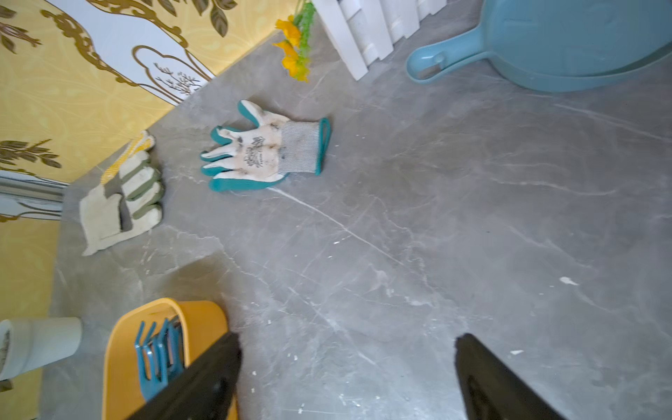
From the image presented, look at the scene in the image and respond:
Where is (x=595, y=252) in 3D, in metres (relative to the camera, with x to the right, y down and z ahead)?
(0.199, 0.031, 0.185)

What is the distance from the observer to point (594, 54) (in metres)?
0.20

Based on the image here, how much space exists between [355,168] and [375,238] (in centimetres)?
8.3

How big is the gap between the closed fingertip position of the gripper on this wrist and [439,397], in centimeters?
17.6

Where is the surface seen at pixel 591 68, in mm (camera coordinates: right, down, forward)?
(206, -110, 195)

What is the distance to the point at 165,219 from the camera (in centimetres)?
42.2

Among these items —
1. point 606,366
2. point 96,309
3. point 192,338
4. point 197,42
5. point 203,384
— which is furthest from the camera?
point 96,309

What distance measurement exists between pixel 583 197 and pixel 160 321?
1.607 feet

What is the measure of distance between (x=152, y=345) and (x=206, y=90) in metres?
0.40

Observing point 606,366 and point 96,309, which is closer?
point 606,366

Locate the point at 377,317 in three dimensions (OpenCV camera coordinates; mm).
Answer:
(36, 102, 243)

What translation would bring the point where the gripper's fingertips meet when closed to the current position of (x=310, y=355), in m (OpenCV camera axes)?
(-0.036, 0.100, 0.170)

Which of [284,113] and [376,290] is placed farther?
[284,113]

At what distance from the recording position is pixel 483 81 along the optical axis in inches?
9.58

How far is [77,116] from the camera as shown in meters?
0.48

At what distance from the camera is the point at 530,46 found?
21.1cm

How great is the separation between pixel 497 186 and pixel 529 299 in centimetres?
9.4

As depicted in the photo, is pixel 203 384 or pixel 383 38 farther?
pixel 383 38

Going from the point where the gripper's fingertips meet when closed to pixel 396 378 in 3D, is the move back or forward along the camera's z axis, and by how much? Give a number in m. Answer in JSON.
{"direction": "forward", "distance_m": 0.131}

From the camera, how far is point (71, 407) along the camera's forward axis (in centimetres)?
44.1

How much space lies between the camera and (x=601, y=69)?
0.631 feet

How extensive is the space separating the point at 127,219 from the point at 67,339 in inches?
9.24

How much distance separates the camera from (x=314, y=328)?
0.884ft

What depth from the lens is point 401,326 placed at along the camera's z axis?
0.763 ft

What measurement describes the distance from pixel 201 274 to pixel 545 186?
1.430ft

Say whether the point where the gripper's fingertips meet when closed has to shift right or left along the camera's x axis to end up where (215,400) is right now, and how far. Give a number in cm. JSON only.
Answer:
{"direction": "left", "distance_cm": 4.5}

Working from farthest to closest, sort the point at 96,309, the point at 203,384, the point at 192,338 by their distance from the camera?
the point at 96,309, the point at 192,338, the point at 203,384
